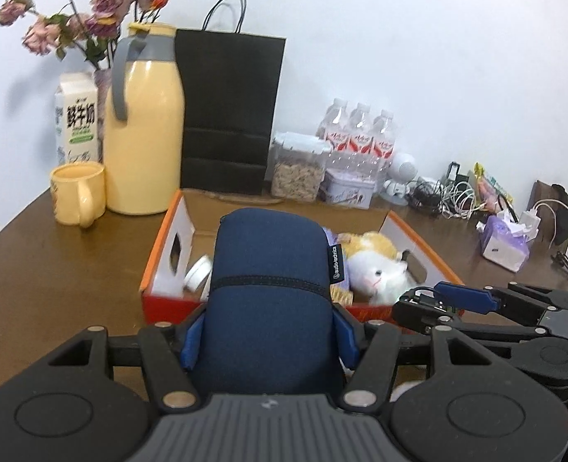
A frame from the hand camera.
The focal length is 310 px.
Seen from the camera, pixel [354, 105] lies at a depth of 70 cm.
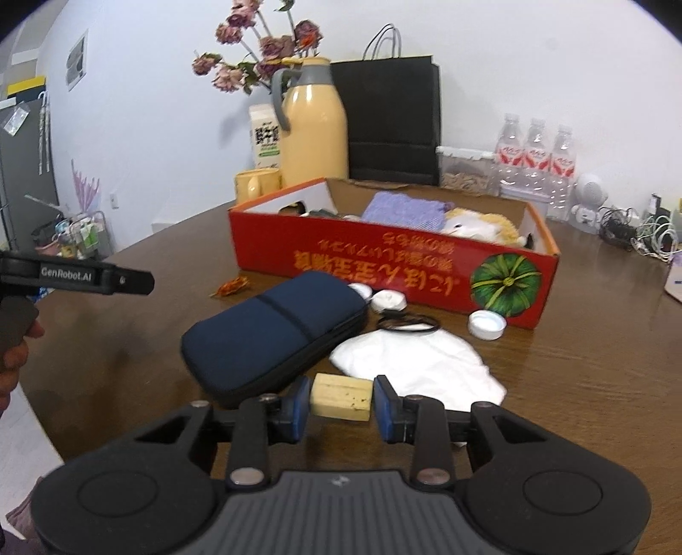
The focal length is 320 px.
Seen from the camera, pixel [554, 425] lies at a depth of 16 cm.
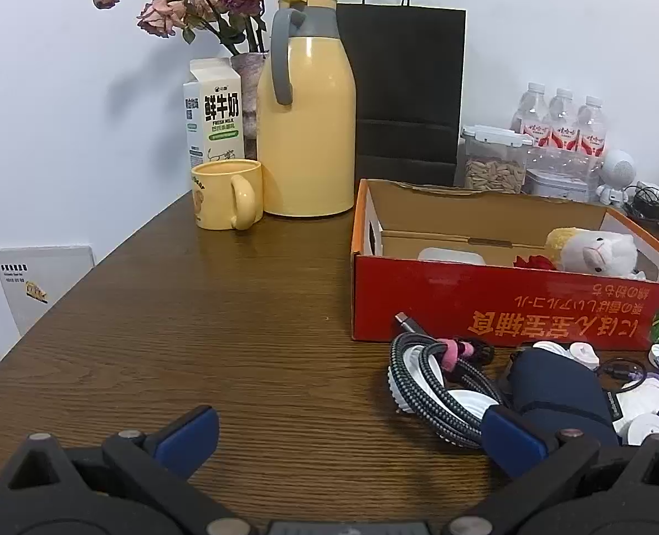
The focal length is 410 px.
Seen from the camera, pixel [573, 344] lies at a depth of 29 cm.
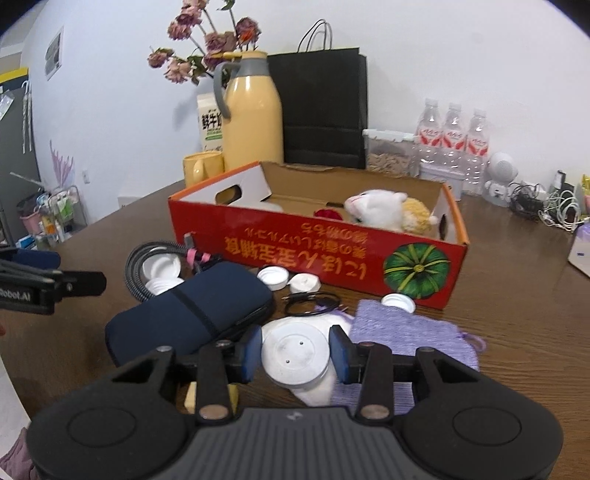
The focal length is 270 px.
Seen from the camera, pixel [188, 285] lies at a depth of 22 cm.
